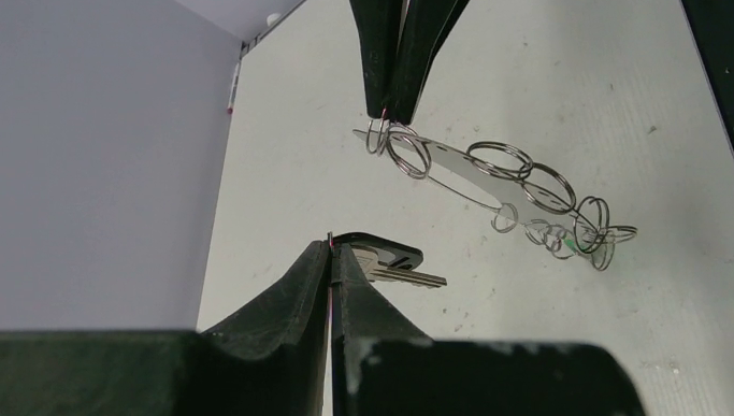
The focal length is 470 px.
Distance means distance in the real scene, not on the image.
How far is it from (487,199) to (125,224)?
1.931 ft

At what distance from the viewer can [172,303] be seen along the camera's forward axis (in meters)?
0.757

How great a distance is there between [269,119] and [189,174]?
0.197 meters

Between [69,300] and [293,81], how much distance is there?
468 millimetres

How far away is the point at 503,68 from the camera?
445 millimetres

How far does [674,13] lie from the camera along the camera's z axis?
34.5 cm

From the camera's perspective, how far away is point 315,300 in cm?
10.0

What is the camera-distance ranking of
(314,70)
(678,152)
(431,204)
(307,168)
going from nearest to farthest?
(678,152) < (431,204) < (307,168) < (314,70)

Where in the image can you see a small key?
(409, 277)

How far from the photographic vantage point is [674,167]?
0.315 metres

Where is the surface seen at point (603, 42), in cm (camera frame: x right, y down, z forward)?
(19.0, -13.4, 37.8)

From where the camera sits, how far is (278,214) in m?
0.656

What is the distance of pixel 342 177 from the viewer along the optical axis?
0.576 metres

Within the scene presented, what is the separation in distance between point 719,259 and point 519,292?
5.06 inches

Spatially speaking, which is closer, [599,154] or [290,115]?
[599,154]

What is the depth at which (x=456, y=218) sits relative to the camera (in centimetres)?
43.2

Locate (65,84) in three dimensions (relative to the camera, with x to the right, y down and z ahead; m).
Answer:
(-0.483, -0.197, 0.713)

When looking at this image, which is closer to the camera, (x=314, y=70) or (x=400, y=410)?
(x=400, y=410)
